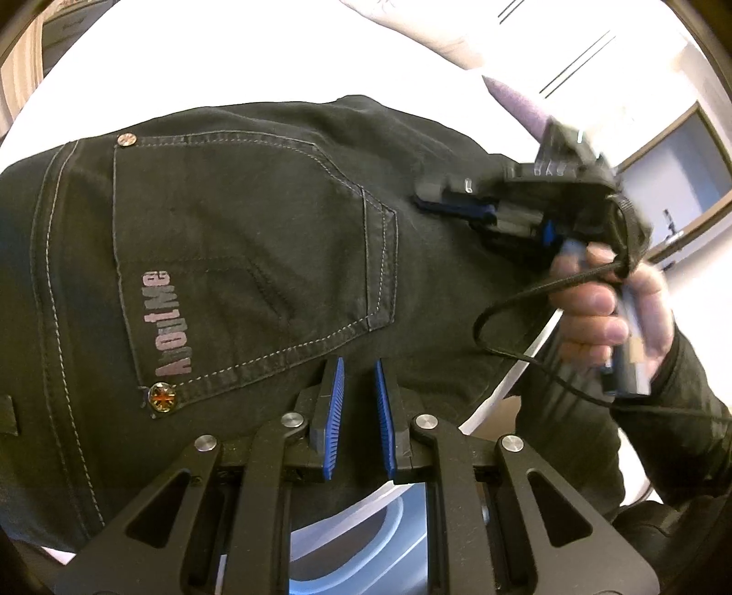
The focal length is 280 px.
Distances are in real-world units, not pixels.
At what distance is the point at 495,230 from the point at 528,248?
0.039 metres

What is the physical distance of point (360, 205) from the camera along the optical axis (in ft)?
0.470

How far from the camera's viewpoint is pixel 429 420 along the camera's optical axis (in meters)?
0.075

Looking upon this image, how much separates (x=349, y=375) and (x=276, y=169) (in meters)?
0.098

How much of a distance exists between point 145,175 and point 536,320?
26.3 cm

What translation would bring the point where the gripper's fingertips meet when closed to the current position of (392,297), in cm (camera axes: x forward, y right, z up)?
(0.9, 1.6, 3.3)

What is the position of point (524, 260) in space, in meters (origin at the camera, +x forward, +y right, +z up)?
(0.206, 0.137, 0.028)

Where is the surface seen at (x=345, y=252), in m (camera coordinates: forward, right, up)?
(0.129, -0.007, 0.019)

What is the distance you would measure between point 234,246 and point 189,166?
0.040 metres

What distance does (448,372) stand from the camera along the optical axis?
14.4 centimetres

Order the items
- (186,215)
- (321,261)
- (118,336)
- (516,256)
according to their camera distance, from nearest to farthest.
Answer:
(118,336) → (186,215) → (321,261) → (516,256)

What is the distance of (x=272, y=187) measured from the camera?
0.373 ft

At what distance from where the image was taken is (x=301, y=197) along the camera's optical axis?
123 mm

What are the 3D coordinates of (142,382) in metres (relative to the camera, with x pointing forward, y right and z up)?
(0.065, -0.067, -0.027)

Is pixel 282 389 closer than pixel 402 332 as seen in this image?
Yes

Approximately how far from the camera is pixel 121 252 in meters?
0.067

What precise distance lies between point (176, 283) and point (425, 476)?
96 mm

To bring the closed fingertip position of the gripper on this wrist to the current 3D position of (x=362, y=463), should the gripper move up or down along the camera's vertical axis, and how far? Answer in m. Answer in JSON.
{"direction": "down", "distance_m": 0.037}

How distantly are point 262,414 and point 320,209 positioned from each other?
3.63 inches

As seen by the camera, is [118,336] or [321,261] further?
[321,261]

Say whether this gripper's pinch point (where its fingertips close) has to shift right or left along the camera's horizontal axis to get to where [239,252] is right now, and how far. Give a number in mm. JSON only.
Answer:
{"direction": "left", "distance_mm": 45}

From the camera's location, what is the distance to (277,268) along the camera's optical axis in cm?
10.7

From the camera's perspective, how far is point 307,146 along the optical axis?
5.34 inches

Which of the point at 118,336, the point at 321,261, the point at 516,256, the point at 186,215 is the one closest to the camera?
the point at 118,336

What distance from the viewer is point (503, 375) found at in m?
0.163

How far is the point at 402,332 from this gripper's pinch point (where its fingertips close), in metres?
0.028

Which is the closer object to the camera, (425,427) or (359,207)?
(425,427)
